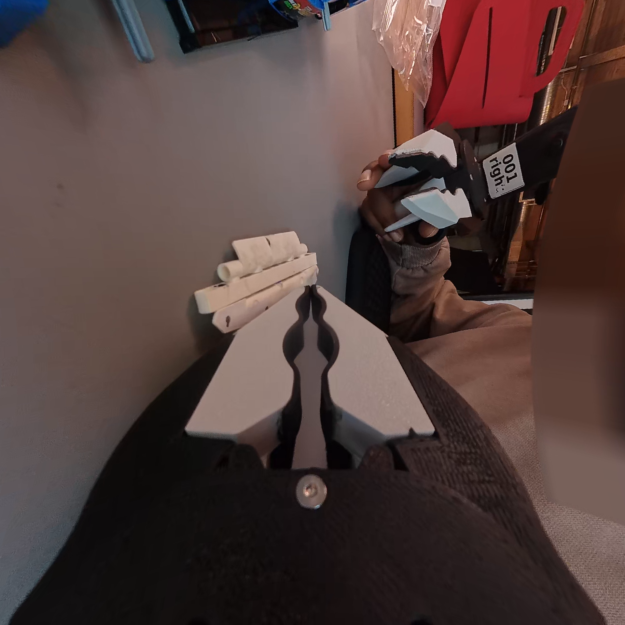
Is the spot at (351, 72) nearer to the camera than the grey table at (169, 169), or the other way round? Reply in plain English. That's the grey table at (169, 169).
Which one's further back, the spot at (44, 184) or the spot at (253, 195)? Reply in plain English. The spot at (253, 195) is further.
Compute the depth of the spot at (472, 451) in camera coordinates. Roughly is fine. Reply in plain English. Roughly 6 centimeters.
How far do you reckon the grey table at (169, 169) is from the spot at (115, 258)? Roughly is fine. Reply in plain English. Somewhere around 4 centimeters.
What's the straight distance from the spot at (44, 184) over to the spot at (351, 72)? Roughly is fine. Reply in plain English. Roughly 30 centimeters.
What is the distance between the camera and the spot at (227, 29)? Roughly is fine. Reply in plain English. Somewhere near 10 centimeters.
From where this photo was taken, how far away is the spot at (115, 258)? Roughly is fine. Reply in plain English. 7 centimeters, roughly.
So how far away from us is the spot at (79, 256) in this picture? Roughly is fine. Reply in plain English. 7 centimeters or so.
